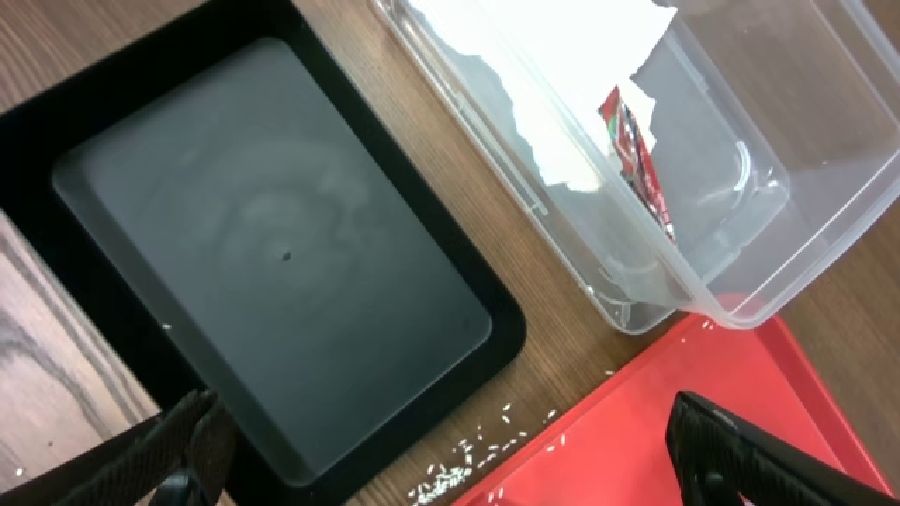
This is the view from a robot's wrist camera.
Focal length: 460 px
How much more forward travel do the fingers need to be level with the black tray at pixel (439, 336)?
177 millimeters.
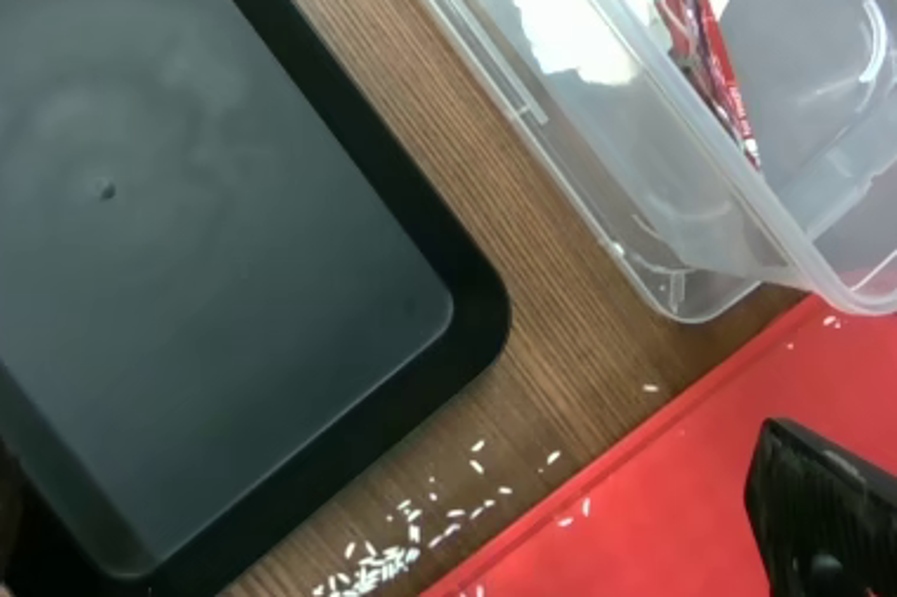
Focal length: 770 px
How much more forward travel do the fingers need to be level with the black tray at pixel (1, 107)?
198 millimeters.
